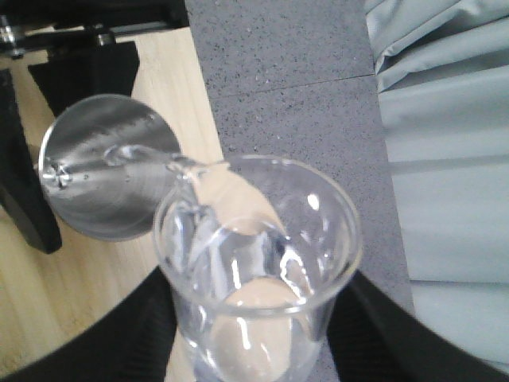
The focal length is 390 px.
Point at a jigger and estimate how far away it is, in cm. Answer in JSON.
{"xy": [106, 166], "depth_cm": 12.7}
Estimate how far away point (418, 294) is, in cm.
62.1
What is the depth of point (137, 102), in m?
0.124
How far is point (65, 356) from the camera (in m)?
0.069
